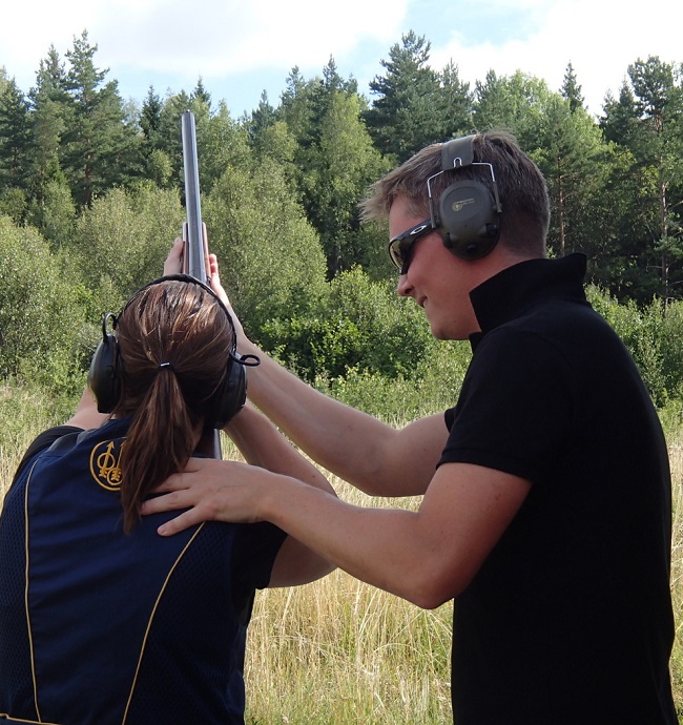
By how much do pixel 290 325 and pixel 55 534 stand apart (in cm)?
3926

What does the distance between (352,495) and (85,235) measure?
4568cm

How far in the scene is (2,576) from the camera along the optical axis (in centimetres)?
160

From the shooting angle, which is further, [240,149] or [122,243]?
[240,149]

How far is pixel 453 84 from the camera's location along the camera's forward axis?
59500 mm

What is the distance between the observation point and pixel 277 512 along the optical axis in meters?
1.66

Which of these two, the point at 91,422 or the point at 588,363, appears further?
the point at 91,422

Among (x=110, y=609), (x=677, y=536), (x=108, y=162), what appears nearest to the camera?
(x=110, y=609)

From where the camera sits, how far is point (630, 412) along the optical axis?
1.64 metres

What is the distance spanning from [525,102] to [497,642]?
7496 cm

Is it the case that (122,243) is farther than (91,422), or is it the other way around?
(122,243)

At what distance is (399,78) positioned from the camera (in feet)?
185

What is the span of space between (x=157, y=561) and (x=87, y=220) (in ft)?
169

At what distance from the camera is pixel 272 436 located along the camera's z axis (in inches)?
81.4

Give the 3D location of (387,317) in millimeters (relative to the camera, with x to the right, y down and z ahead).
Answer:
(1858, -1815, 37469)

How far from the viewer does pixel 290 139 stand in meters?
63.8

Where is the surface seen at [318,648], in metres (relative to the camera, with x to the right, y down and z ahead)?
(-0.11, 1.36, 4.36)

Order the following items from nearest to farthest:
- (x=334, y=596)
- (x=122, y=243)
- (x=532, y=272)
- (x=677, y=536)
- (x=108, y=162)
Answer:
(x=532, y=272)
(x=334, y=596)
(x=677, y=536)
(x=122, y=243)
(x=108, y=162)

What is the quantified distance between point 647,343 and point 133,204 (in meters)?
30.5

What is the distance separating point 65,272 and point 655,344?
28.1 meters

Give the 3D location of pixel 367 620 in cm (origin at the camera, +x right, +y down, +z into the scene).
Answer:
(13, 129, 462)

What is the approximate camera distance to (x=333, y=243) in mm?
61281

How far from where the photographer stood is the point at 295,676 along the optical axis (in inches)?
162
